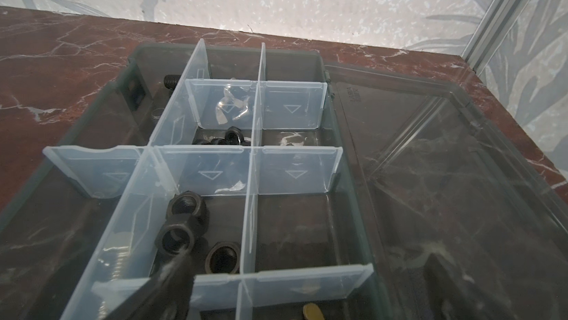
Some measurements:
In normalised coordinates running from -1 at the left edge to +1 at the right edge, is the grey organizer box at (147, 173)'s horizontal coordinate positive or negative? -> Negative
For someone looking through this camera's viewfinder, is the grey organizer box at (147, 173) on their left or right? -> Left
